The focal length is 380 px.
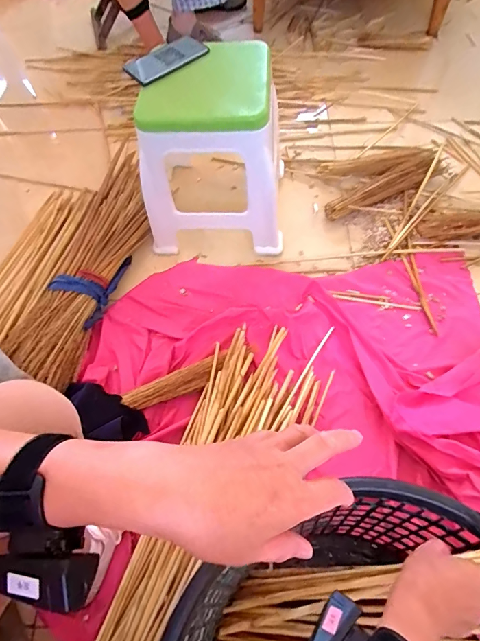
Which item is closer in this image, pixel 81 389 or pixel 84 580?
pixel 84 580

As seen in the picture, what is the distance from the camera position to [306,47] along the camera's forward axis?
4.229 feet

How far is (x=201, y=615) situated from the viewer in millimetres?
462

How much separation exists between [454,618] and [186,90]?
952 millimetres

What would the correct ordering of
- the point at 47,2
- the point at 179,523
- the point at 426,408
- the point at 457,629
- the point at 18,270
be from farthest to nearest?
1. the point at 47,2
2. the point at 18,270
3. the point at 426,408
4. the point at 457,629
5. the point at 179,523

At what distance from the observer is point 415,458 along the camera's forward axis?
2.200 feet

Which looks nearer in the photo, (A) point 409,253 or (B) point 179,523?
(B) point 179,523

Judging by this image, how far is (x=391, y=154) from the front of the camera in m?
1.008

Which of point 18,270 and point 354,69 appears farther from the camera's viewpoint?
point 354,69

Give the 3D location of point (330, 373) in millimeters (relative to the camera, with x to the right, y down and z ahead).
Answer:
(183, 106, 774)

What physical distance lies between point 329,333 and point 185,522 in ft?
2.082

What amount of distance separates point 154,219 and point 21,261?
370mm

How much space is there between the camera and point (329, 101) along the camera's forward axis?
1.189 metres

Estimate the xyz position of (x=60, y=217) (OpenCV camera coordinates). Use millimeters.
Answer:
(-477, -272, 1017)

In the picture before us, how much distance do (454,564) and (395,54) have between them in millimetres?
1481

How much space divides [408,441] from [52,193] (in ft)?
3.524

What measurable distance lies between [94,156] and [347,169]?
77.5cm

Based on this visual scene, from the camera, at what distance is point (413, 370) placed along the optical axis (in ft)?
2.535

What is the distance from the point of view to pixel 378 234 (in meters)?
0.936

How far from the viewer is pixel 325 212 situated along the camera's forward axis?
0.966m

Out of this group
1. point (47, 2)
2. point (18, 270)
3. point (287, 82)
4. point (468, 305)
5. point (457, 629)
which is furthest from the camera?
point (47, 2)

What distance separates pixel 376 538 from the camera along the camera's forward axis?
2.012 ft

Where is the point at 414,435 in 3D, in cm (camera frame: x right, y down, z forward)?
(29.9, 19.7, 65.8)
